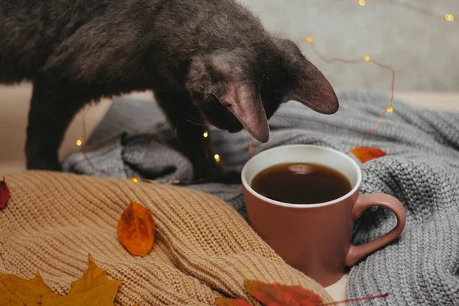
how wide would u say the small orange leaf at 136,229 is
[A] 6.1 cm
[B] 1.4 cm
[C] 2.9 cm
-> C
For a two-finger grasp, how wide is the mug handle?
[A] 7.9 cm
[B] 16.7 cm
[C] 3.8 cm
[D] 1.8 cm
-> C
how wide the pink ceramic mug at 319,221 is?
[A] 8.9 cm
[B] 2.9 cm
[C] 1.6 cm
[D] 5.1 cm
-> A
